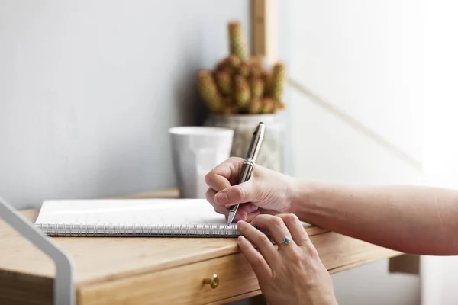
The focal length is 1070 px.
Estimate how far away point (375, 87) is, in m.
1.836
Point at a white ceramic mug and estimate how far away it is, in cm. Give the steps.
Pixel: (198, 155)
Opposite edges: (181, 197), (210, 126)
Span in the image = sqrt((210 - 181)^2 + (197 - 126)^2) = 77 px
Real span ≈ 11.2 cm
Distance = focal length * real span / span in the image = 1070 * 11.2 / 77 = 155.6 cm
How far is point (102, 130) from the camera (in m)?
1.615
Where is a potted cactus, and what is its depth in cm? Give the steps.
Pixel: (246, 98)
Opposite edges: (227, 25), (272, 168)
Span in the image = sqrt((272 - 227)^2 + (168 - 25)^2) = 150 px
Real span ≈ 24.0 cm
Distance = focal length * real span / span in the image = 1070 * 24.0 / 150 = 171.2 cm
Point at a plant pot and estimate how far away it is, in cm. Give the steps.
Pixel: (246, 134)
Opposite edges: (211, 113), (282, 152)
Span in the image = sqrt((282 - 211)^2 + (152 - 113)^2) = 81 px
Real span ≈ 12.8 cm
Distance = focal length * real span / span in the image = 1070 * 12.8 / 81 = 169.1 cm
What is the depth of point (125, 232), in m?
1.306
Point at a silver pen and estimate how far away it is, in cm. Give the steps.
Pixel: (249, 163)
Opposite edges: (228, 224), (262, 122)
Span in the image = sqrt((262 - 228)^2 + (224 - 122)^2) = 108 px
Real span ≈ 13.7 cm
Distance = focal length * real span / span in the image = 1070 * 13.7 / 108 = 135.7 cm
